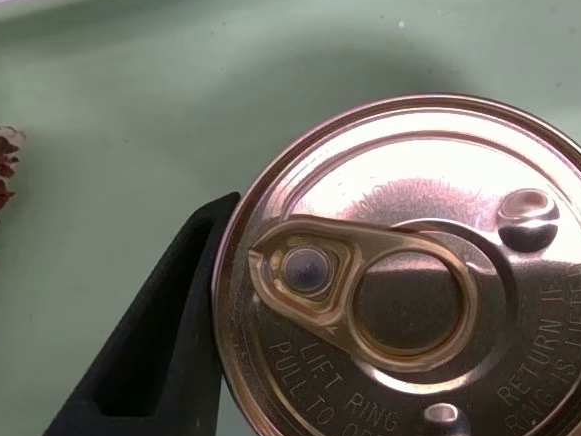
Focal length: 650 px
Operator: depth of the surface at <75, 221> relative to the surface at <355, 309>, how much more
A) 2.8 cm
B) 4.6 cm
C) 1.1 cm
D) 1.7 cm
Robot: B)
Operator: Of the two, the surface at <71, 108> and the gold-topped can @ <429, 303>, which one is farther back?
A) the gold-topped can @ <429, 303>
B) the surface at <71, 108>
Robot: B)
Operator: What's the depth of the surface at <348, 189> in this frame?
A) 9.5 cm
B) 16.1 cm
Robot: A)
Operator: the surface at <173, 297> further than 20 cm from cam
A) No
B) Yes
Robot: A)
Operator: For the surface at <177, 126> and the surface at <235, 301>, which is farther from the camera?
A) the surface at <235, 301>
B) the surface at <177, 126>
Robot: B)
